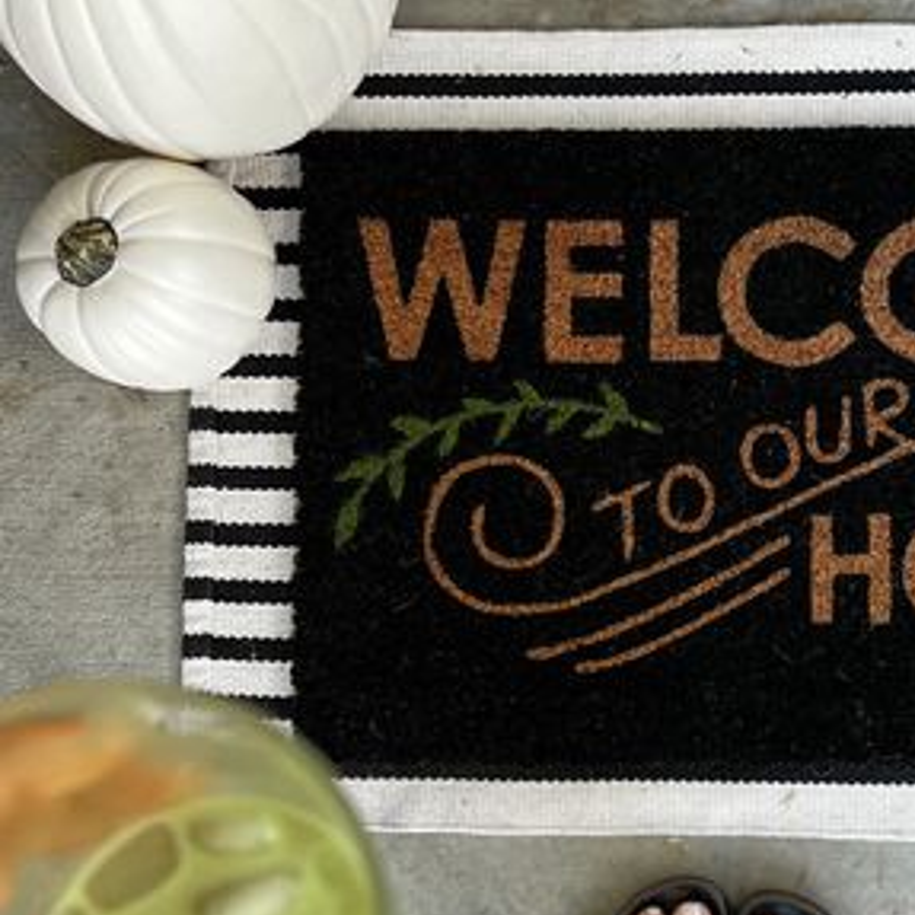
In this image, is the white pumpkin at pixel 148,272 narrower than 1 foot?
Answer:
Yes.
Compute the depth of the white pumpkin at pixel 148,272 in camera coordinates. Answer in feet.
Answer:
5.2
